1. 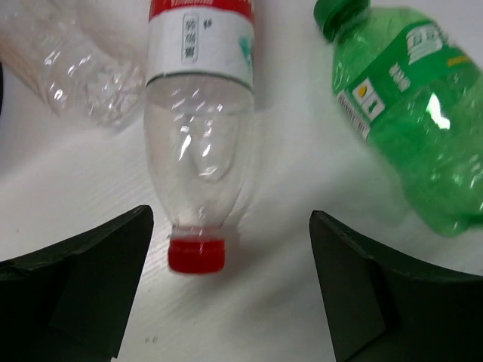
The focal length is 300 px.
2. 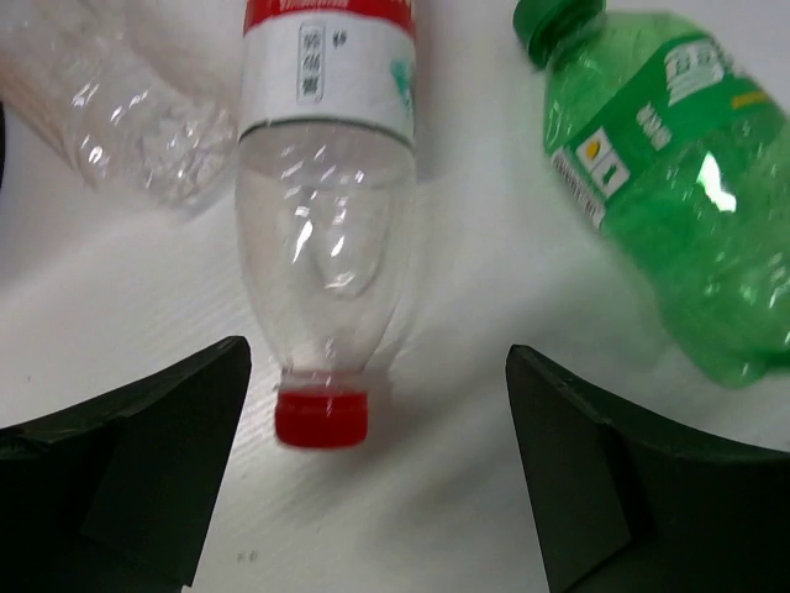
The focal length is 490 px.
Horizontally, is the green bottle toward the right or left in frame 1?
right

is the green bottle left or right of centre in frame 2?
right

